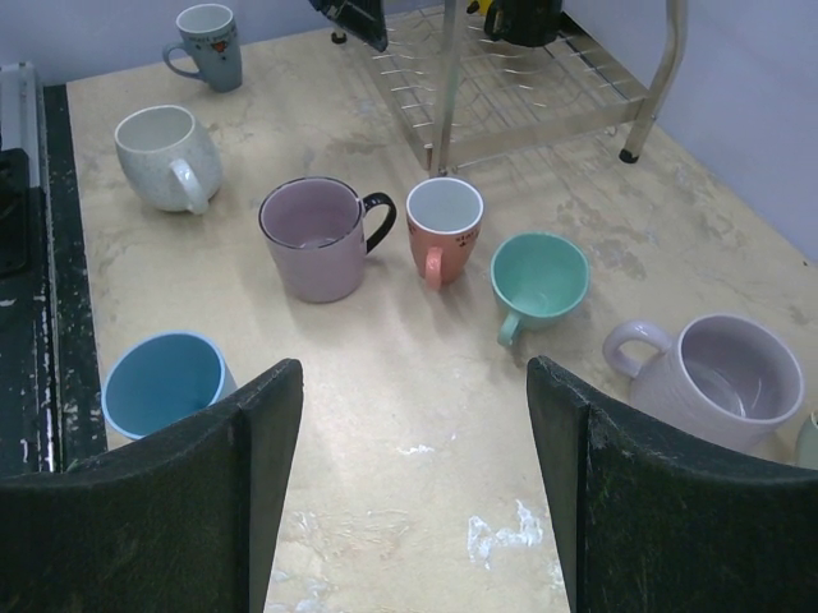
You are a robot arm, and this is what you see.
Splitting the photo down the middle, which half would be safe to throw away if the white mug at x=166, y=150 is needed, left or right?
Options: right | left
right

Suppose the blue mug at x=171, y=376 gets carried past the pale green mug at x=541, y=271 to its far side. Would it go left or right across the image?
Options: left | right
right

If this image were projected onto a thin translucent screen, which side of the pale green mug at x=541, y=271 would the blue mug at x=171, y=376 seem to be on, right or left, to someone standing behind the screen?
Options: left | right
right

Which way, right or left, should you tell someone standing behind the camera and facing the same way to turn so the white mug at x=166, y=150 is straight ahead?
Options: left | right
left

